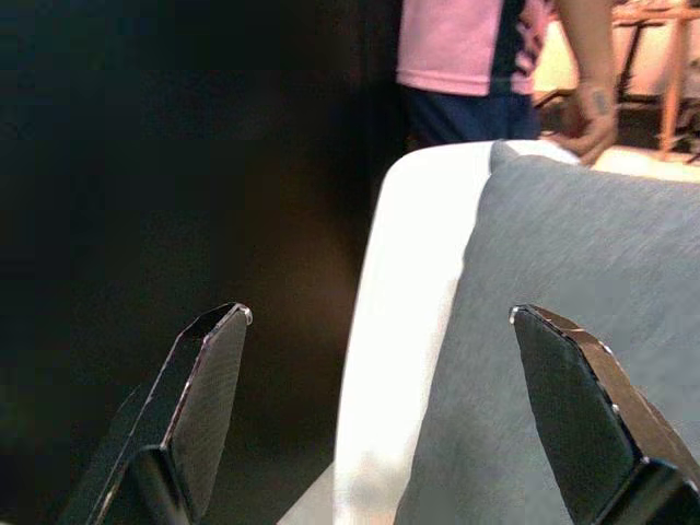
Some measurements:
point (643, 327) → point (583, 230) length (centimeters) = 7
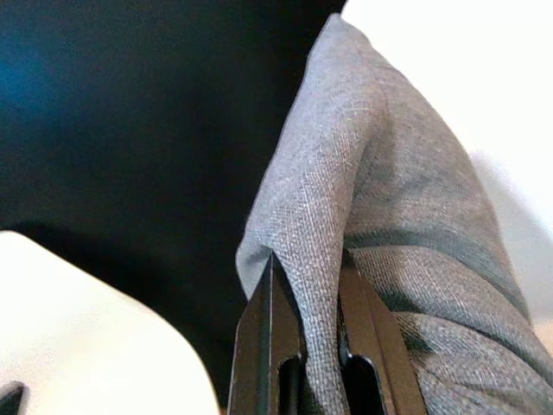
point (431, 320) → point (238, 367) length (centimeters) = 5
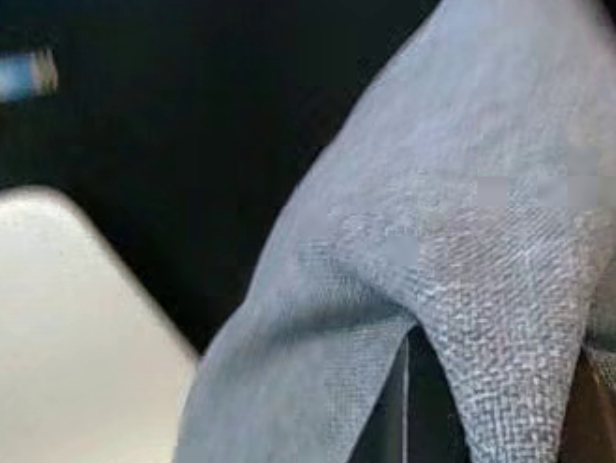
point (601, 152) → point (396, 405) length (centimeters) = 6
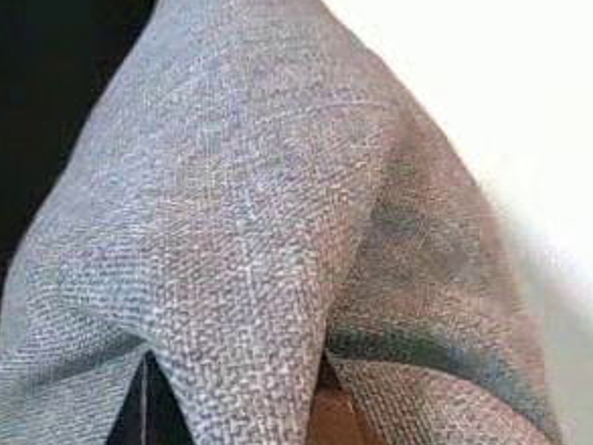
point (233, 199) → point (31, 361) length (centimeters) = 4
